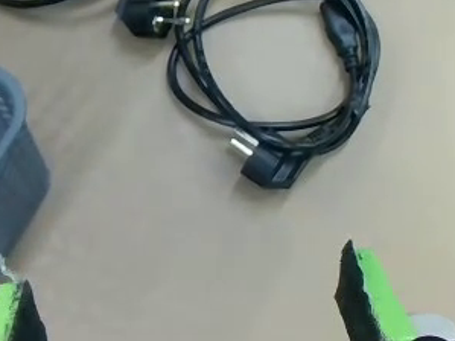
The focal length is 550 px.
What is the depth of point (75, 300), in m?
0.348
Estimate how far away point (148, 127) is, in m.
0.387
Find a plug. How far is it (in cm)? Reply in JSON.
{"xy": [274, 171], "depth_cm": 35.7}
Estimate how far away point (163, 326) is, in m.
0.346
